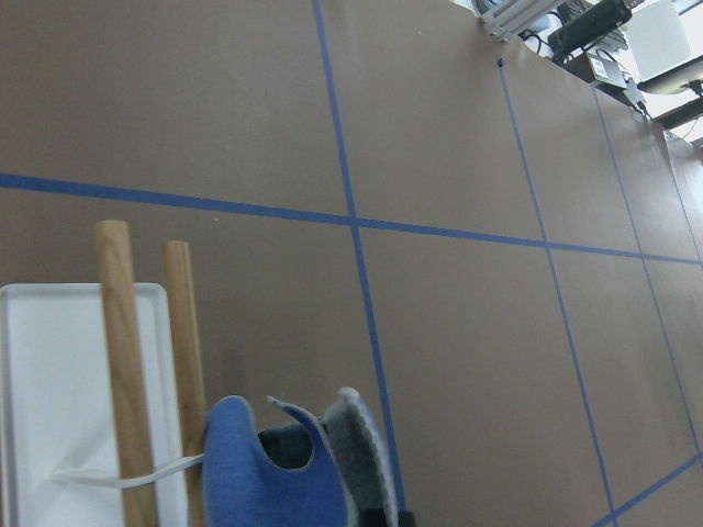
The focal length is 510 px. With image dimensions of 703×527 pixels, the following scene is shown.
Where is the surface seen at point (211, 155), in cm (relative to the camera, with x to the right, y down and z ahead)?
(-12.3, -9.8, 44.9)

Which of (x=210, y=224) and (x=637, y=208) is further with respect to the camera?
(x=637, y=208)

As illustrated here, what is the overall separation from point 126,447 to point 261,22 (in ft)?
1.491

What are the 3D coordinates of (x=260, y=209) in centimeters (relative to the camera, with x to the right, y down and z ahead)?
(-8.3, -5.3, 46.8)

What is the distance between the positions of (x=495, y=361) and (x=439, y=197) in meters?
0.218

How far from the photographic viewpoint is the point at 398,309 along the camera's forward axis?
54.8 cm

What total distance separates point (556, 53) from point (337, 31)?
0.943 metres

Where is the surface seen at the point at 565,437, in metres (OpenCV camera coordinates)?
(0.287, 0.231, 0.689)

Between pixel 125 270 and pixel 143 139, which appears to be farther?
pixel 143 139

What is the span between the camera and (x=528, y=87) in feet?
3.036

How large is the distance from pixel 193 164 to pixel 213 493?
28.8 cm

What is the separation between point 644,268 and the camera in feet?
3.445

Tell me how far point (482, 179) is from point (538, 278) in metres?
0.171

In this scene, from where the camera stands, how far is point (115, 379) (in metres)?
0.229

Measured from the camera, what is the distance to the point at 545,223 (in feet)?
2.695

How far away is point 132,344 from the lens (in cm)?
23.5

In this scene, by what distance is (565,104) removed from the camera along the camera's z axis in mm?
1016

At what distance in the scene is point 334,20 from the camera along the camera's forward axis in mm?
614

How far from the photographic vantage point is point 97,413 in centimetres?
33.5

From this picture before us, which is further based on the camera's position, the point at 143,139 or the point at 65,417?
the point at 143,139

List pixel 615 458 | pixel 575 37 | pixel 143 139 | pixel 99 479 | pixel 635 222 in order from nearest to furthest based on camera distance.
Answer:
pixel 99 479 → pixel 143 139 → pixel 615 458 → pixel 635 222 → pixel 575 37

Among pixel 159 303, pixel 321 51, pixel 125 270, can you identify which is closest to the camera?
pixel 125 270

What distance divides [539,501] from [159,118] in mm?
593
